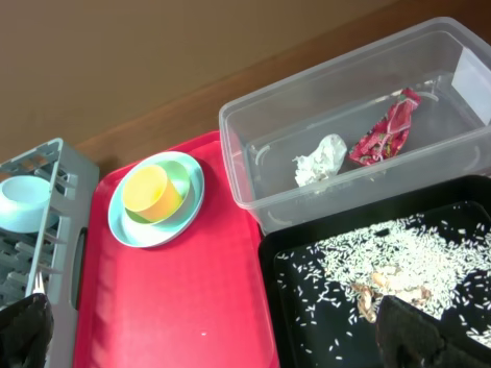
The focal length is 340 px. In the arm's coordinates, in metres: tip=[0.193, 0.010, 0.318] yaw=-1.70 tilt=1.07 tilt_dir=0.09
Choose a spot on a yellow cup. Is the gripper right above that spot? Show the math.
Yellow cup: pixel (150, 196)
Where the gripper would land: below the image
Gap right in the image ≈ -0.195 m
Gap up in the image ≈ 0.231 m
Image right, in the arm's axes = (cos(yaw), sin(yaw)) = (cos(-1.70), sin(-1.70)) = (-0.129, -0.992)
Image up, in the arm's axes = (-sin(yaw), cos(yaw)) = (0.992, -0.129)
Move = gap right * image right + gap up * image up = -0.195 * (-0.129, -0.992) + 0.231 * (0.992, -0.129) = (0.254, 0.164) m
New position = tip + move = (0.193, 0.010) + (0.254, 0.164) = (0.447, 0.174) m
Length of the move = sqrt(0.254^2 + 0.164^2) = 0.302 m
Lined up (within 0.02 m)? 0.302 >= 0.02, so no
